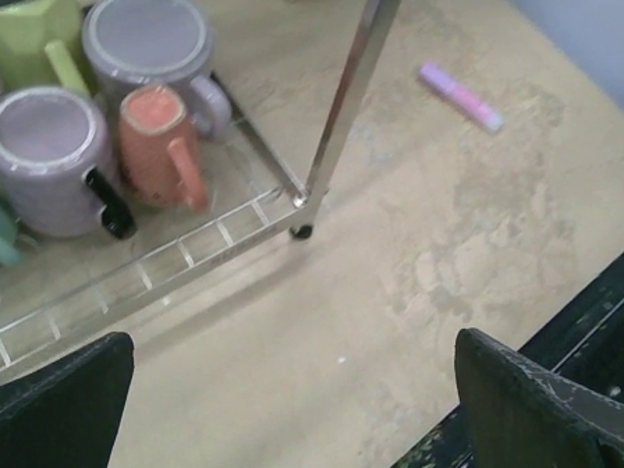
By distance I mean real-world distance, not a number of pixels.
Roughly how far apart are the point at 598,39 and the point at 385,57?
310 mm

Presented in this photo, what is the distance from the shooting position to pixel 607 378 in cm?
52.4

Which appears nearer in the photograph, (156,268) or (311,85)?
(156,268)

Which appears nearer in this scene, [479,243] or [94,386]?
[94,386]

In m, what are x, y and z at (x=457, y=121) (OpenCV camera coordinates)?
(0.174, -0.133, 0.646)

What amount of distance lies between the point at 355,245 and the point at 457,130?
0.686 feet

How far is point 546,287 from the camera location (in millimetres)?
566

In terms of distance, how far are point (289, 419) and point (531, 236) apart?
1.094 feet

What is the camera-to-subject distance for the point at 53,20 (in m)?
0.412

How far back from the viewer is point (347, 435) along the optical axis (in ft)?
1.508

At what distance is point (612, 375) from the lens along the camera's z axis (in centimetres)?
52.7

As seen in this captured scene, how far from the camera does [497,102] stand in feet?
2.211

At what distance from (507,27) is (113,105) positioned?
0.554m

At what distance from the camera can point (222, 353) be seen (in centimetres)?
47.0

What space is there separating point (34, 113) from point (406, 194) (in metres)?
0.359

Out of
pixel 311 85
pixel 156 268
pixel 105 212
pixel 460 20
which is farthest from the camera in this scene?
pixel 460 20

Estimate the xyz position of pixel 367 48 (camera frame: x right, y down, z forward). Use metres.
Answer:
(0.033, -0.112, 0.328)

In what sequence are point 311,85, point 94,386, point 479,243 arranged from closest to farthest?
1. point 94,386
2. point 479,243
3. point 311,85

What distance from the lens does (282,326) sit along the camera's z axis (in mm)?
492

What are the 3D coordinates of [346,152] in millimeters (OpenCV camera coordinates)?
(37, -88, 593)

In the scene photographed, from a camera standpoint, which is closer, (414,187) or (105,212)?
(105,212)

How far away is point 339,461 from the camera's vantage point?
1.473 feet

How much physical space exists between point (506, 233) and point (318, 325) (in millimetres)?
240
